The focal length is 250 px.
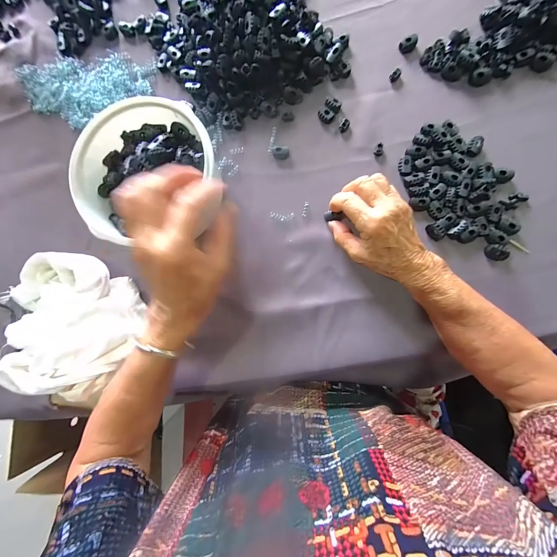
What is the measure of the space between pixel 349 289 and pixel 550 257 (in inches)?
9.18

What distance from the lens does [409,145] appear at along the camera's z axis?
30.9cm

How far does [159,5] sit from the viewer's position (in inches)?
14.17

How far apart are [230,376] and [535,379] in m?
0.314

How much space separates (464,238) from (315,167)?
0.200 metres

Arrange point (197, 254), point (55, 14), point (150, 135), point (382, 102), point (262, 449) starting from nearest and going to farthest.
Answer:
point (197, 254)
point (262, 449)
point (150, 135)
point (382, 102)
point (55, 14)

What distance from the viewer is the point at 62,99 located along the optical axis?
1.191 feet

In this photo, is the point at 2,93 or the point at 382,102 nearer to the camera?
the point at 382,102

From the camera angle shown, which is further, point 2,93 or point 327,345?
point 2,93

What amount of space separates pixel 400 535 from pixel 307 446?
0.109 meters

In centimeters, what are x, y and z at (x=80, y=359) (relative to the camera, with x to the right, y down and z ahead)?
(-22.6, 9.3, 28.5)

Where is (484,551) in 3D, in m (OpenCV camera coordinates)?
(0.128, 0.169, 0.154)

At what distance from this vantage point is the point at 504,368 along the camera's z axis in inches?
9.60

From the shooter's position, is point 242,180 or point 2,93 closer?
point 242,180

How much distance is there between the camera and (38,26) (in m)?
0.380

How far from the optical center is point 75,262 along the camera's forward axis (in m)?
0.326

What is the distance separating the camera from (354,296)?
0.307 m

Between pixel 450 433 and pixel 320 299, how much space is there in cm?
45.9

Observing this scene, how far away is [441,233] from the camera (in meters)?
0.290

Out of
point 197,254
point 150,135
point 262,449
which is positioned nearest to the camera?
point 197,254

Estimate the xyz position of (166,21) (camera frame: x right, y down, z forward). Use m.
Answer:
(-0.158, -0.362, 0.352)

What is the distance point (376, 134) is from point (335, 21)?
6.57 inches

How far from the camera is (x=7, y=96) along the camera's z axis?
37.8cm
